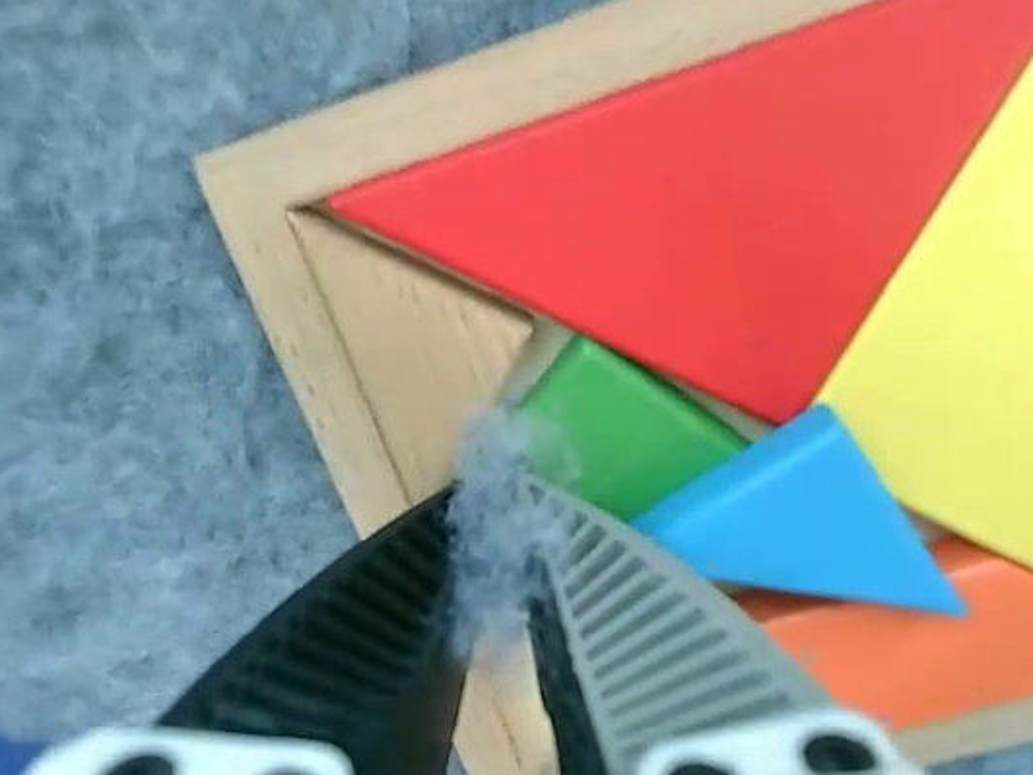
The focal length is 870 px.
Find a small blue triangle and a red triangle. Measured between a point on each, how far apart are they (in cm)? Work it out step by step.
Small blue triangle: at (795, 517), depth ≈ 11.3 cm
Red triangle: at (713, 218), depth ≈ 10.8 cm
Offset across the image ≈ 3.9 cm
Depth offset = 11.3 - 10.8 = 0.5 cm
Straight-line distance = √(offset across the image² + depth offset²) = √(3.9² + 0.5²) = 3.9 cm
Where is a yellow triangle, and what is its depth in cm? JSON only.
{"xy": [999, 383], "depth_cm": 11.4}
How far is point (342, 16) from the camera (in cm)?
11.1
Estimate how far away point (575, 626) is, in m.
0.094
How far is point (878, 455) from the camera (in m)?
0.118
